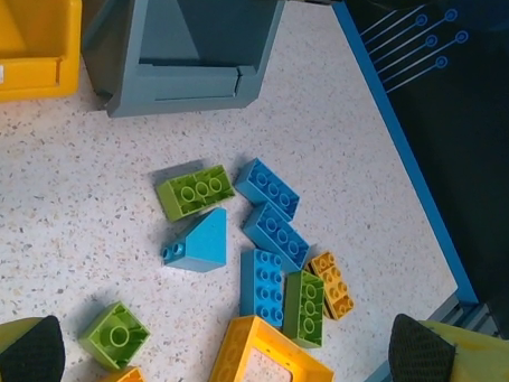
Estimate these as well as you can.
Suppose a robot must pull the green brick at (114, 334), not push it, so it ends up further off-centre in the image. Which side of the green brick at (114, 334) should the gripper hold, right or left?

left

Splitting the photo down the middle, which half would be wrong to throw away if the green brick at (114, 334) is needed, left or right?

left

